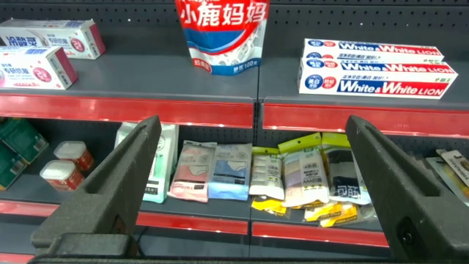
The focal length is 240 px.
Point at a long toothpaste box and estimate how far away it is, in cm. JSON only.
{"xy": [37, 68], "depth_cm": 37.7}
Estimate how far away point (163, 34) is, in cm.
57.7
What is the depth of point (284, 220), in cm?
66.9
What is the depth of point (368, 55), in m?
0.376
